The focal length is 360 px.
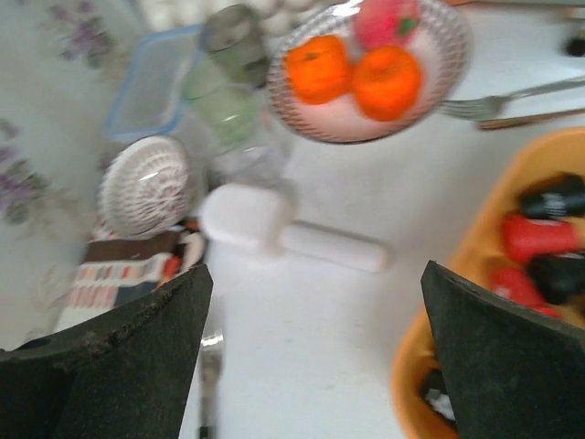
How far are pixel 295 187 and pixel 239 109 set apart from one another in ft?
0.341

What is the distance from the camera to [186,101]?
38.8cm

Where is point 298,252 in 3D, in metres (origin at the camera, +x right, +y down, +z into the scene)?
(0.005, 0.031, 0.345)

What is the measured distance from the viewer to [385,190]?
1.117ft

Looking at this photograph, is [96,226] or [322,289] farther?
[96,226]

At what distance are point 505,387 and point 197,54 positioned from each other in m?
0.434

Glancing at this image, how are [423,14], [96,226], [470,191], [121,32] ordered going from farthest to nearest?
[121,32]
[96,226]
[423,14]
[470,191]

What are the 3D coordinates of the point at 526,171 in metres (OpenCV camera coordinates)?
(0.174, -0.037, 0.263)

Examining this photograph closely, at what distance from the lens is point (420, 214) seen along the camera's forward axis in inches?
12.61

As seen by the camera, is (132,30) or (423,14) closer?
(423,14)

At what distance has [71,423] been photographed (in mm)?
64

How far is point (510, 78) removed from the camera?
1.127 feet

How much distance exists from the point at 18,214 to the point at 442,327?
42.8 centimetres

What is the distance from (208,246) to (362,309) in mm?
174

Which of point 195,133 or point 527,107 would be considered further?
point 195,133

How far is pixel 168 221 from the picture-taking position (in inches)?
14.34

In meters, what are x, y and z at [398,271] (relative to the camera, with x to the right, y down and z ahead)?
(0.090, 0.043, 0.307)

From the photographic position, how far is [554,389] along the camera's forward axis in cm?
6.8

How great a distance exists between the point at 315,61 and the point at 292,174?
114 millimetres

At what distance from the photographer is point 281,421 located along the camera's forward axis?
0.954 ft

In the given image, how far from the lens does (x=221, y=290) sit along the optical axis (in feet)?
1.171

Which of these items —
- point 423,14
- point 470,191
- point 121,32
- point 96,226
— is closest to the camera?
point 470,191

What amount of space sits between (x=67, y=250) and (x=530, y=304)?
0.472m
